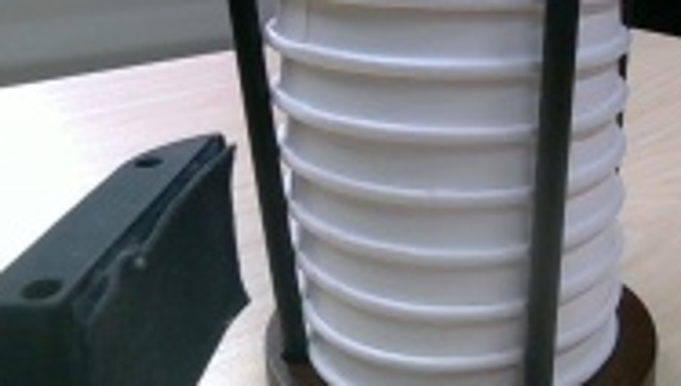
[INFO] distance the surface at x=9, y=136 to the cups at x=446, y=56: 32.7 cm
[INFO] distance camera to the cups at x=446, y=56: 15.2 cm
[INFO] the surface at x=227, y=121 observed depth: 43.9 cm
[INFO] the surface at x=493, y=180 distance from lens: 16.2 cm
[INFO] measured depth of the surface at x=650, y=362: 19.7 cm
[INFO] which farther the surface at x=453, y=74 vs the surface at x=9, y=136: the surface at x=9, y=136
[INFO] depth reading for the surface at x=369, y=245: 17.3 cm
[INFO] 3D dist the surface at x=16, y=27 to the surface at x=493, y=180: 139.0 cm
